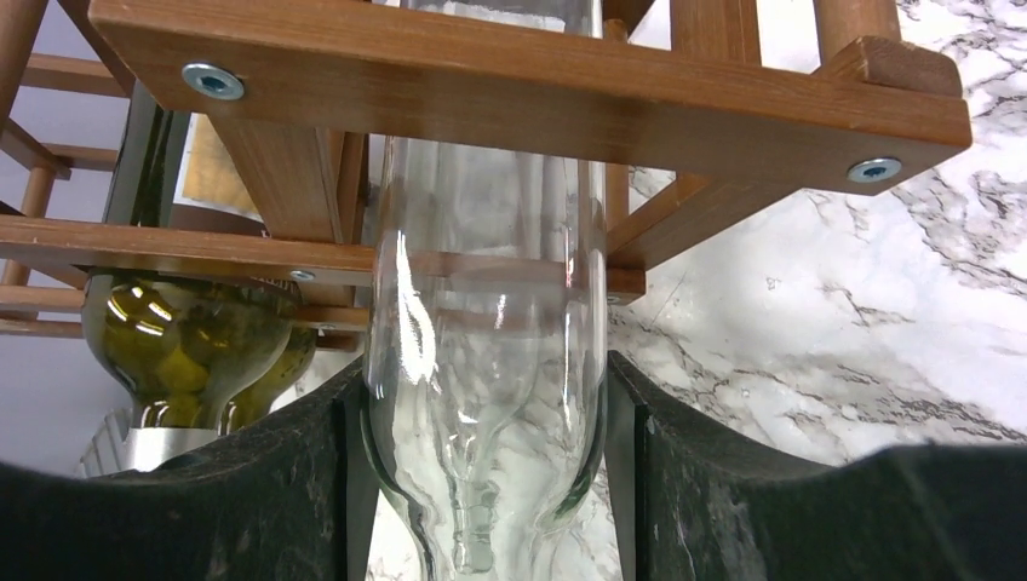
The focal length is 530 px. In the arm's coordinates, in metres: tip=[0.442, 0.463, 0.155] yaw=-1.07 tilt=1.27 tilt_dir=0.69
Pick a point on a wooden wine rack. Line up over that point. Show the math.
Wooden wine rack: at (354, 69)
Spot straight below the gripper: (498, 360)
Error right in the image ≈ 0.034 m (measured in the arm's xy plane; from this camera angle, the point appears left of the landing spot)
Error up in the image ≈ 0.019 m
Image right, in the arm's axes = (cos(yaw), sin(yaw)) = (cos(-1.07), sin(-1.07)) = (0.480, -0.877)
Image up, in the arm's axes = (-sin(yaw), cos(yaw)) = (0.877, 0.480)
Move = error right × image right + error up × image up = 0.034 × (0.480, -0.877) + 0.019 × (0.877, 0.480) = (0.033, -0.021) m
New position = tip + move = (0.442, 0.463) + (0.033, -0.021) = (0.475, 0.442) m
Distance to move = √(0.033² + (-0.021)²) = 0.039 m
Lined up to begin with (within 0.02 m)? 0.039 ≥ 0.02, so no
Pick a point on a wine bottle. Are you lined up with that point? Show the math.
Wine bottle: at (187, 333)
Spot straight below the gripper: (498, 360)
Error right in the image ≈ -0.119 m
Error up in the image ≈ 0.020 m
Image right, in the arm's axes = (cos(yaw), sin(yaw)) = (cos(-1.07), sin(-1.07)) = (0.480, -0.877)
Image up, in the arm's axes = (-sin(yaw), cos(yaw)) = (0.877, 0.480)
Move = error right × image right + error up × image up = -0.119 × (0.480, -0.877) + 0.020 × (0.877, 0.480) = (-0.040, 0.114) m
New position = tip + move = (0.442, 0.463) + (-0.040, 0.114) = (0.402, 0.577) m
Distance to move = √((-0.040)² + 0.114²) = 0.121 m
Lined up (within 0.02 m)? 0.121 ≥ 0.02, so no
